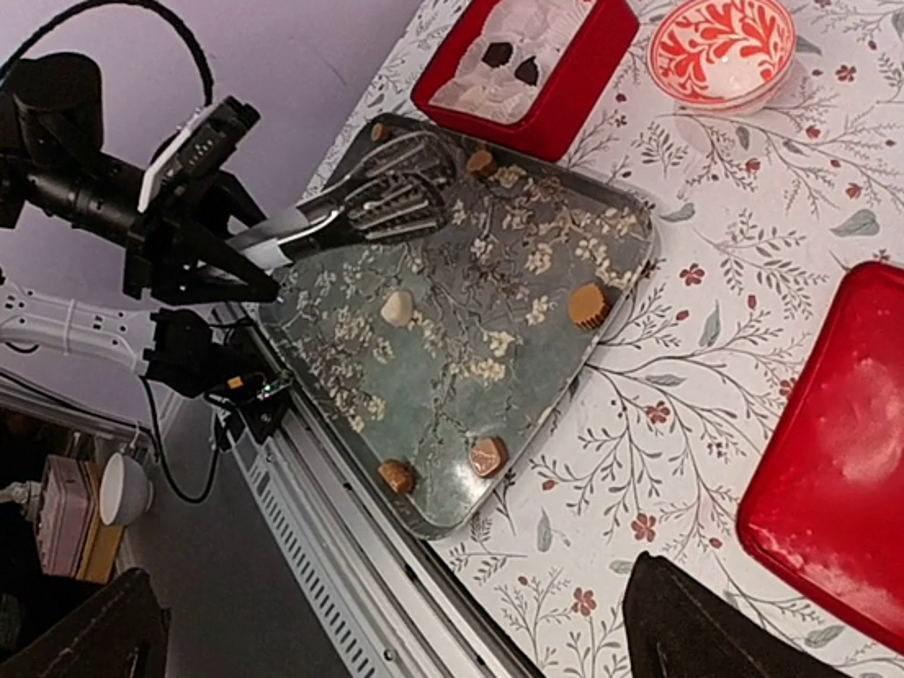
<question>If the two vertical halves of the frame changed places, would the red lid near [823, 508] be found to the left of the centre line?</question>
<answer>yes</answer>
<question>Which side of the red lid do I put my fingers on to slide it farther from the gripper, left or right, in the camera view?</question>
<answer>left</answer>
